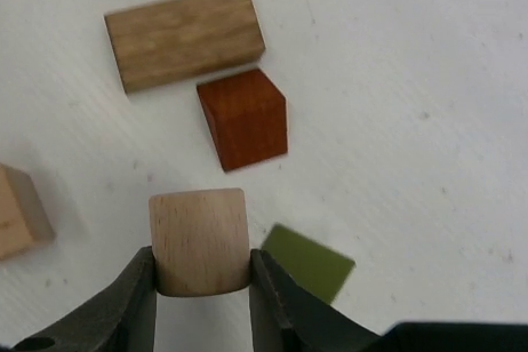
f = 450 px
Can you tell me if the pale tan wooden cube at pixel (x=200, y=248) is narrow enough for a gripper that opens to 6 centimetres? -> Yes.
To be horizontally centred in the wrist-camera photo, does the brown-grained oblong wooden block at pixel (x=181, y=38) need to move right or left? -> Right.
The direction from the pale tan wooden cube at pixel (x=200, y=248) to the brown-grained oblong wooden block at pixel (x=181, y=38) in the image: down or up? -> Up.
